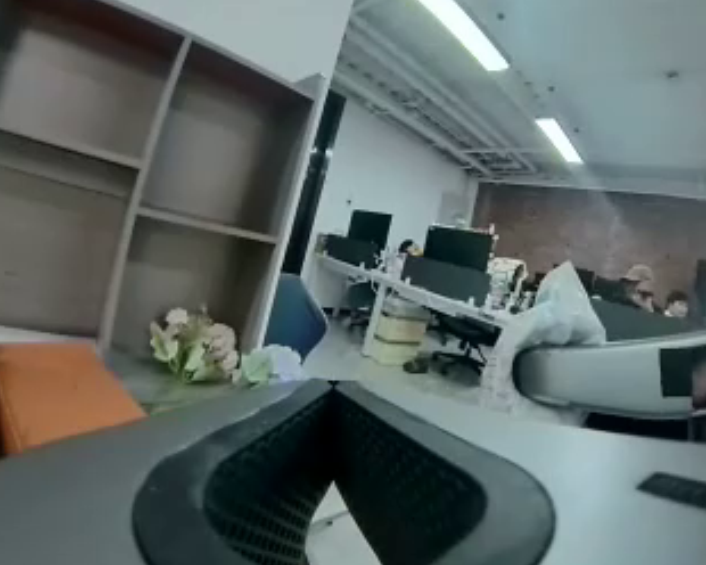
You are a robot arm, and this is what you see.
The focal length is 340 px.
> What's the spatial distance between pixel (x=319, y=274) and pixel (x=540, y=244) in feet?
Around 10.7 feet, point to point.
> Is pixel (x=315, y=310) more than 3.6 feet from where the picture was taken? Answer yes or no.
yes
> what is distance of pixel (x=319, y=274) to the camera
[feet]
13.2 feet, roughly.
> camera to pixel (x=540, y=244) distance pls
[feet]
15.5 feet or so.
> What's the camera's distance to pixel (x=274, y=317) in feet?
It's about 4.3 feet away.
